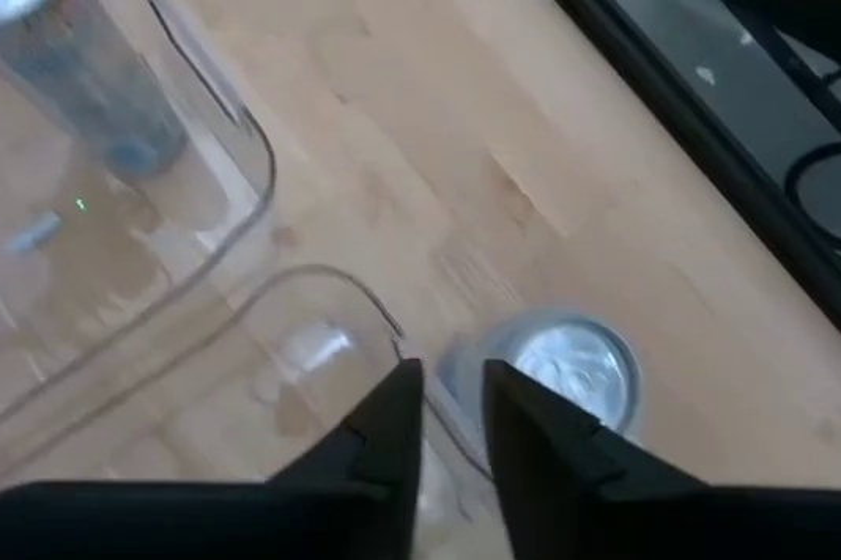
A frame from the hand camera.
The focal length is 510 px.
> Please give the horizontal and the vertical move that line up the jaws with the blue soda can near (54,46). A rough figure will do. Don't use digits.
Fourteen centimetres left, seven centimetres up
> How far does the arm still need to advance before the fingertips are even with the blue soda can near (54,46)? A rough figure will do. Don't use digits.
Eleven centimetres
